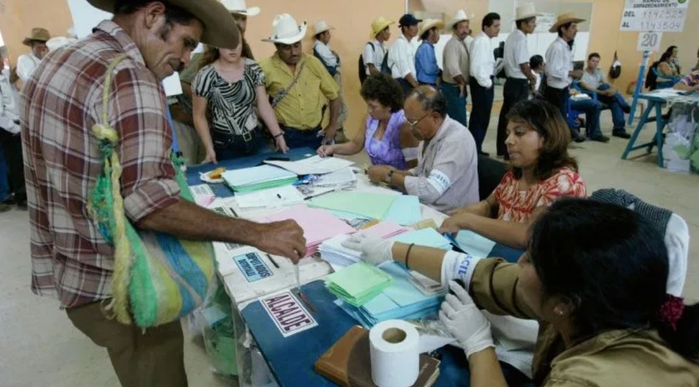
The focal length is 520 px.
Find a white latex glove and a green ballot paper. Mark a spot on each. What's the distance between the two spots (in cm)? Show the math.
White latex glove: at (465, 320), depth ≈ 129.2 cm
Green ballot paper: at (358, 283), depth ≈ 147.5 cm
Offset in the image plane ≈ 27.4 cm
Depth offset = 147.5 - 129.2 = 18.3 cm
Distance = √(offset in the image plane² + depth offset²) = √(27.4² + 18.3²) = 32.9 cm
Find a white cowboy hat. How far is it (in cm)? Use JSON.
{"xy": [286, 30], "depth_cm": 322.2}
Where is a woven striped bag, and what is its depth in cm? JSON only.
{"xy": [144, 254], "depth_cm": 121.0}
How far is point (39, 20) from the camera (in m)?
4.545
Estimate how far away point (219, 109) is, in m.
2.932
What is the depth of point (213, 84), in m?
2.840
